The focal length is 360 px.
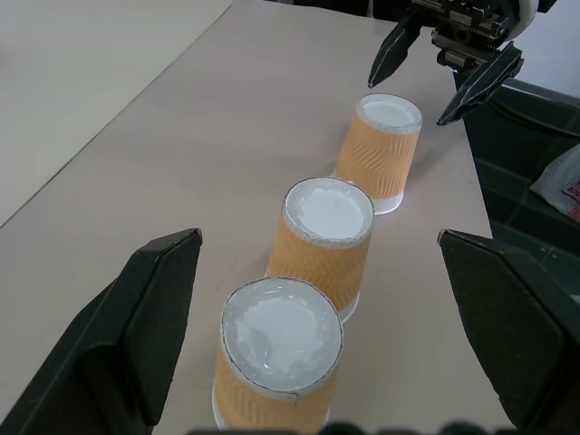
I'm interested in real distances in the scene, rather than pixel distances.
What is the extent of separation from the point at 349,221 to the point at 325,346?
7.6 centimetres

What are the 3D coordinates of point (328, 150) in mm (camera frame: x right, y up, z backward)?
(40, 70, -376)

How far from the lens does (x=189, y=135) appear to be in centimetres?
37.3

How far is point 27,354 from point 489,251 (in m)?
0.251

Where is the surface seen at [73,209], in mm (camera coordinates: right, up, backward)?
(-177, 6, -290)

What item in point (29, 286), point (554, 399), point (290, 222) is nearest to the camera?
point (554, 399)

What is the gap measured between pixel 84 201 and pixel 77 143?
8.5cm

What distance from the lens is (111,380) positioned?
0.199 ft

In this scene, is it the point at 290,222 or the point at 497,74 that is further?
the point at 497,74

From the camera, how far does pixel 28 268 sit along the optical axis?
0.250m

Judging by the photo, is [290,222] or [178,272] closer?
[178,272]

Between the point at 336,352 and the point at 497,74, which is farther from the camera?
the point at 497,74

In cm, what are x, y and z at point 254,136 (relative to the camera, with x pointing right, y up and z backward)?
(-3.9, 8.7, -38.2)

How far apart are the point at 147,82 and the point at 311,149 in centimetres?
22.7

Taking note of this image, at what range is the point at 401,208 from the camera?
0.329 metres

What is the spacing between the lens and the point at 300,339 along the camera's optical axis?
0.493ft

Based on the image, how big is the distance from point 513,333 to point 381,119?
9.02 inches

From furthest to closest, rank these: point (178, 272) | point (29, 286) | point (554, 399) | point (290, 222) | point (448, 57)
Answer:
point (448, 57) > point (29, 286) > point (290, 222) > point (178, 272) > point (554, 399)

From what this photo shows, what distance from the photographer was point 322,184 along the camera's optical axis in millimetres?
219

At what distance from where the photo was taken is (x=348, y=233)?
195mm

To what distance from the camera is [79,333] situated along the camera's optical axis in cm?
6.0

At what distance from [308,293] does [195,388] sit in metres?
0.100

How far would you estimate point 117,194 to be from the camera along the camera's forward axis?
1.006 ft
